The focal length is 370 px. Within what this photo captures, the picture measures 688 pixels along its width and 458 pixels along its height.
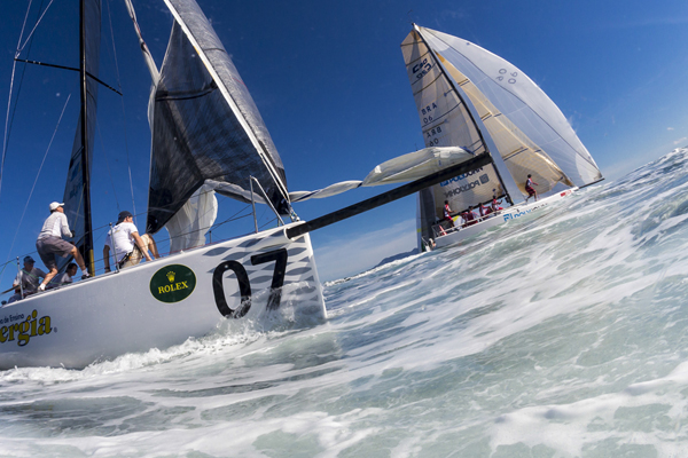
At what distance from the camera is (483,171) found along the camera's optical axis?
14.6 meters

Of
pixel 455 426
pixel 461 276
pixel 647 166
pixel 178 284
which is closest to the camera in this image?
pixel 455 426

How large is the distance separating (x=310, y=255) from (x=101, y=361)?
8.71ft

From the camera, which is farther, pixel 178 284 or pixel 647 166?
pixel 647 166

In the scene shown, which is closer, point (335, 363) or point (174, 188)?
point (335, 363)

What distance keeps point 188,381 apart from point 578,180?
16.5 meters

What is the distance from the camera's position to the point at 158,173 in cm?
578

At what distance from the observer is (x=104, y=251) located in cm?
471

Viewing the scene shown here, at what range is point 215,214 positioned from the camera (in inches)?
259

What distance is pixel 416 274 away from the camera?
722 cm

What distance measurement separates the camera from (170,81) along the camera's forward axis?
5.48 metres

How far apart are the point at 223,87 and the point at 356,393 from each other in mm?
4420

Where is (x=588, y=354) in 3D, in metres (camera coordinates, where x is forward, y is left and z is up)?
(1.45, -0.97, -0.50)

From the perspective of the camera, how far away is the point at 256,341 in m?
3.83

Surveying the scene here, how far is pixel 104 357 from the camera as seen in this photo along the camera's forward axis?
4133 millimetres

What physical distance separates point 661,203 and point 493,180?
11234 mm

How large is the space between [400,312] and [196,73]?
4.20 meters

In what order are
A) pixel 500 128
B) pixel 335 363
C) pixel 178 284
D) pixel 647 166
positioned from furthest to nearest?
pixel 500 128
pixel 647 166
pixel 178 284
pixel 335 363

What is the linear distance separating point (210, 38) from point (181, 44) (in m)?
0.60

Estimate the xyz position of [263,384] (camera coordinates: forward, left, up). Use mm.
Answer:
(2328, 515, -990)

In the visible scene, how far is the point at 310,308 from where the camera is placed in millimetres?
4152

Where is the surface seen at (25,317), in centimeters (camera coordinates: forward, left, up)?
(453, 394, -110)

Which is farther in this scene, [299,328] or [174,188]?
[174,188]
